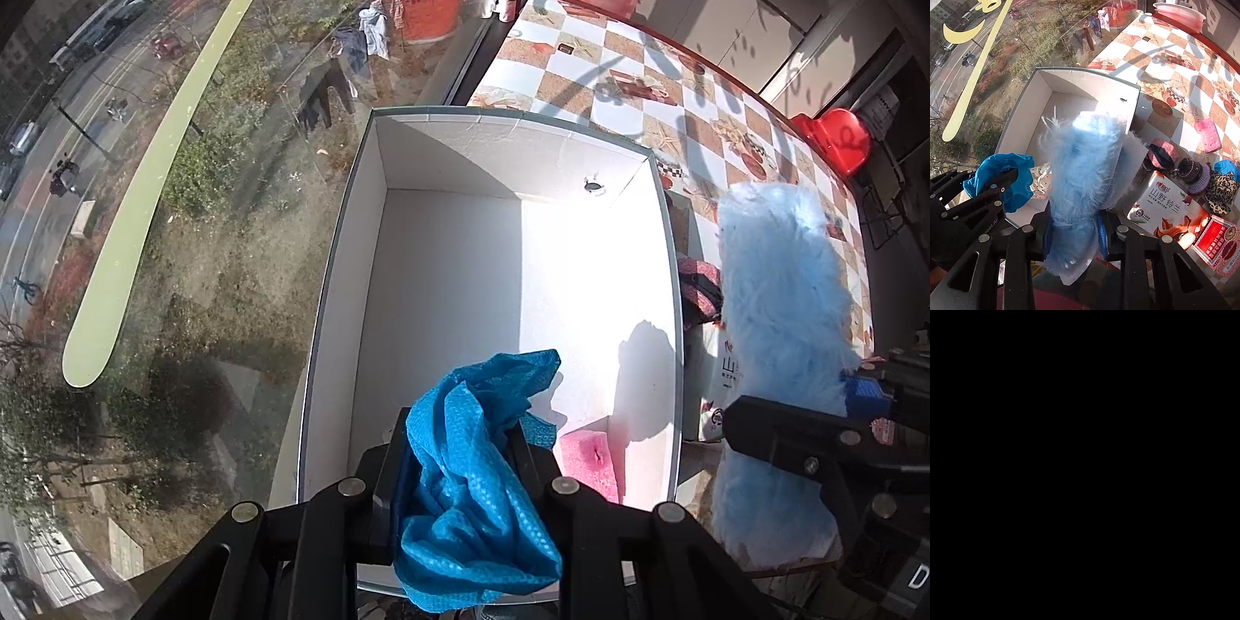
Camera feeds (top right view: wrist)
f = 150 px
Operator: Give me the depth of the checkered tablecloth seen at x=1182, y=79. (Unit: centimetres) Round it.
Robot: 28
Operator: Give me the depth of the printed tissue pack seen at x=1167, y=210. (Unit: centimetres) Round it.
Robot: 20
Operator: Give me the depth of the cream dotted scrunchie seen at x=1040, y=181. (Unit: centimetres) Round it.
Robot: 26
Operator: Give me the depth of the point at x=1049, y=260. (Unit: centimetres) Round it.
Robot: 9
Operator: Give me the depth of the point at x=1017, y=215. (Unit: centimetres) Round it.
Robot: 25
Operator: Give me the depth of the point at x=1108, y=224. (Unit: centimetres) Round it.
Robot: 8
